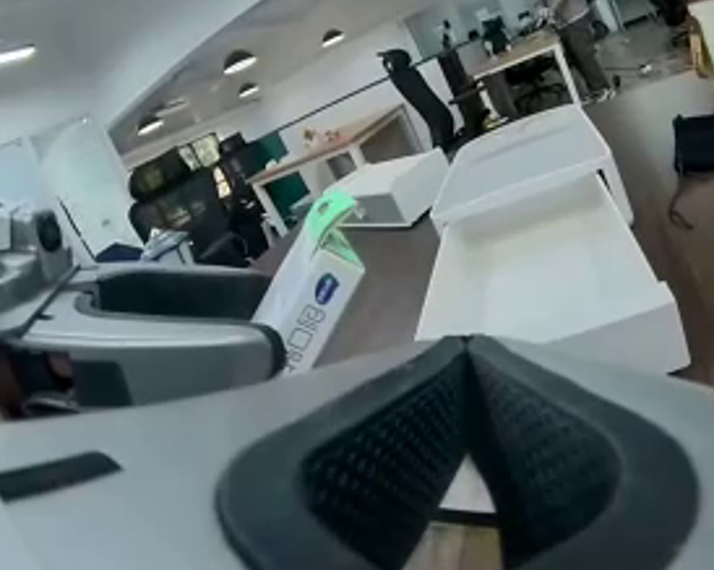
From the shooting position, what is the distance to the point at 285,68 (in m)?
4.422

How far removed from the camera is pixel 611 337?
0.200 m

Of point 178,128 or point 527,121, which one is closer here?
point 527,121

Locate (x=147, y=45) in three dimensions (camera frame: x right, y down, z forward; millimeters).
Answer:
(-2367, -2286, 3581)

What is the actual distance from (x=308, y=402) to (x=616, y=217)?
27.8 cm

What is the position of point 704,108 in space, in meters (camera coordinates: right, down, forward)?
(0.511, -0.228, 0.394)

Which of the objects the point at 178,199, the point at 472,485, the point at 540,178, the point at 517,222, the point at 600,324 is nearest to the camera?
the point at 600,324

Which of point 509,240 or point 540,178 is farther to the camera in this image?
point 509,240

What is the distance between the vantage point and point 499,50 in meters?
3.263

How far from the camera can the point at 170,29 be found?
3.392 m

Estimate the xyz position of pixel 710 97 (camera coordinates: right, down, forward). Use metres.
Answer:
(0.547, -0.256, 0.405)

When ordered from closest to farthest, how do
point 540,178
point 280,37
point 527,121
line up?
point 540,178 < point 527,121 < point 280,37

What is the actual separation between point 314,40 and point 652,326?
4.892 meters

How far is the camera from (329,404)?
8.6 centimetres

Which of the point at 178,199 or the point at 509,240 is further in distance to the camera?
the point at 178,199

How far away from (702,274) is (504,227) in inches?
8.35

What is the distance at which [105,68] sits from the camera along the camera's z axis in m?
3.898

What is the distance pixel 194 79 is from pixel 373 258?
5.230 meters

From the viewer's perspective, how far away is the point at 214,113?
4931 mm

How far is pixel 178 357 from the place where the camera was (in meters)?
0.153

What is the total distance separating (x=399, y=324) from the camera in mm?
441

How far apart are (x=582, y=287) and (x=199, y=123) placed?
5.735 meters

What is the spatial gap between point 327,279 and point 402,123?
3183mm
